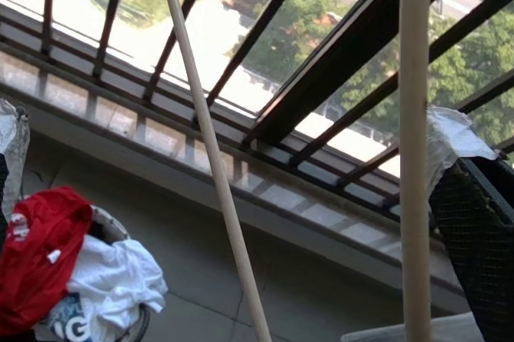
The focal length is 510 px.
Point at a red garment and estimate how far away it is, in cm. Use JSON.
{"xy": [53, 214], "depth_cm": 94.1}
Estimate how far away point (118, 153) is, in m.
1.244
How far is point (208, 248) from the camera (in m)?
1.348
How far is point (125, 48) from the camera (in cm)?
109.7
